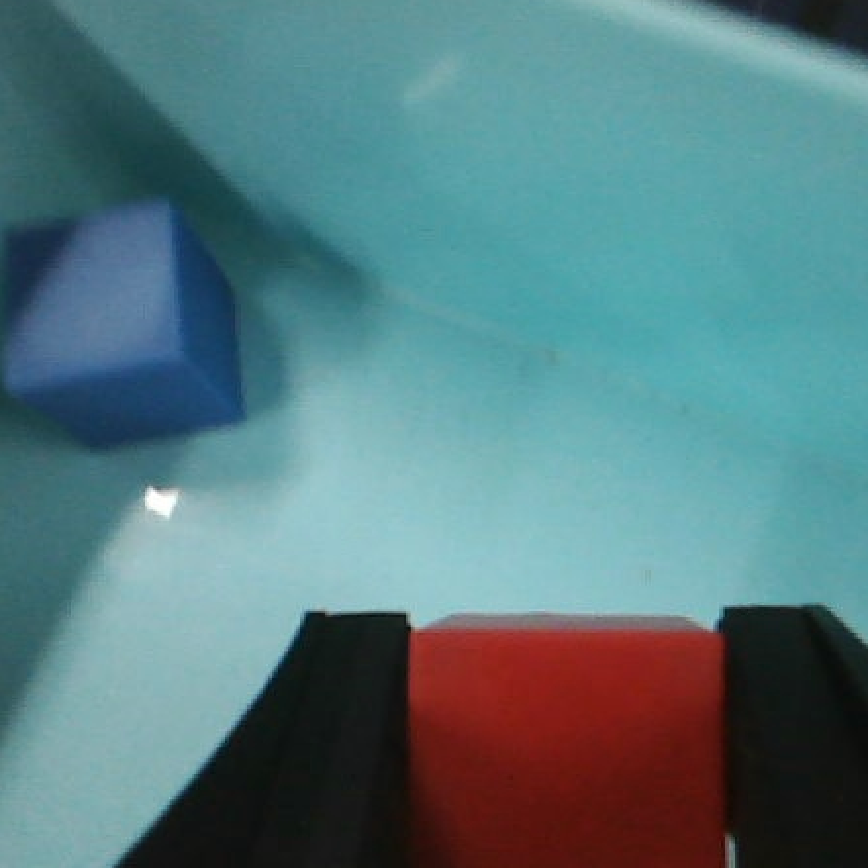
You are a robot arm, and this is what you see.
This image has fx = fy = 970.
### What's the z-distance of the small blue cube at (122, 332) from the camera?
Approximately 19.4 centimeters

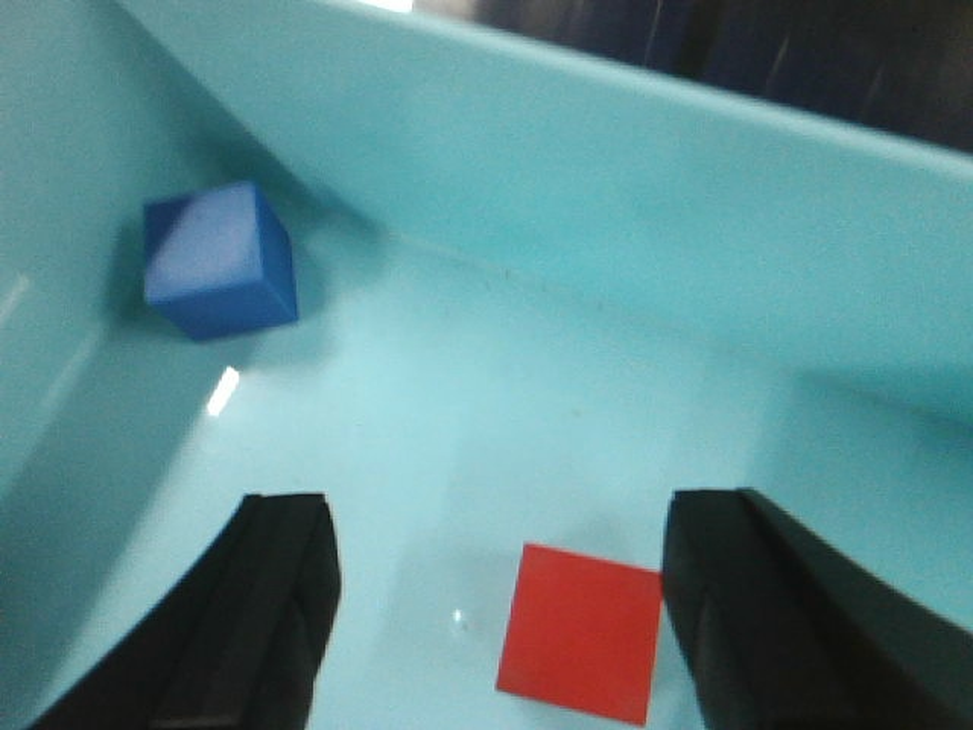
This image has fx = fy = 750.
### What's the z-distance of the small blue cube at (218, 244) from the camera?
Approximately 23.0 centimeters

